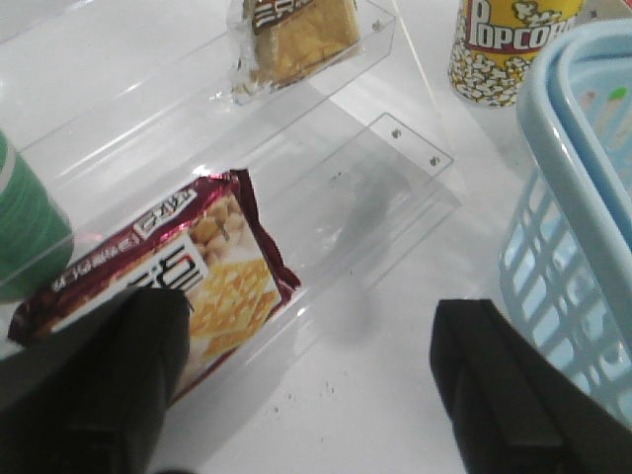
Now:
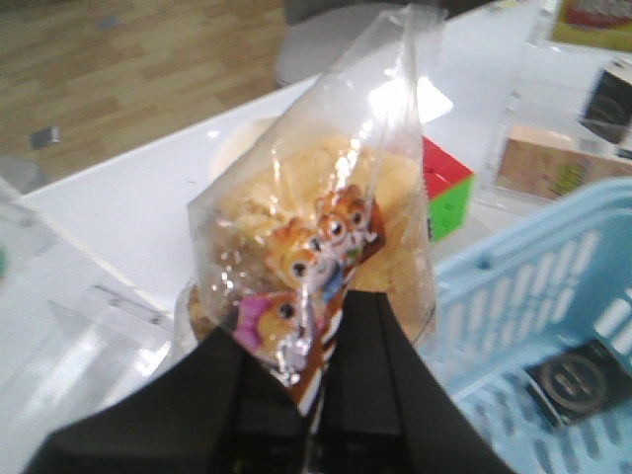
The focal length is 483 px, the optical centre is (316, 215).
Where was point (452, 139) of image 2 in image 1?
out of view
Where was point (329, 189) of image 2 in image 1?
out of view
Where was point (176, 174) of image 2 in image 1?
out of view
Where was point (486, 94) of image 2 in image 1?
out of view
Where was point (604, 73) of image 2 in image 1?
out of view
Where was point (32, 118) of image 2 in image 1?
out of view
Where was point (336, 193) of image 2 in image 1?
out of view
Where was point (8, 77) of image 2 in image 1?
out of view
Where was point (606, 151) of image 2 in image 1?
out of view
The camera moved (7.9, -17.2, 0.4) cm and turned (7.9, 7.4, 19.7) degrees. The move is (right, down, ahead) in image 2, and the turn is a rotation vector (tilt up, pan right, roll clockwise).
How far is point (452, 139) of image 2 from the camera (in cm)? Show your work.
Match in image 1: out of view, so can't triangulate
Depth ~ 61.9 cm
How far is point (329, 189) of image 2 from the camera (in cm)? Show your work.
Match in image 1: out of view, so can't triangulate
Depth ~ 11.0 cm
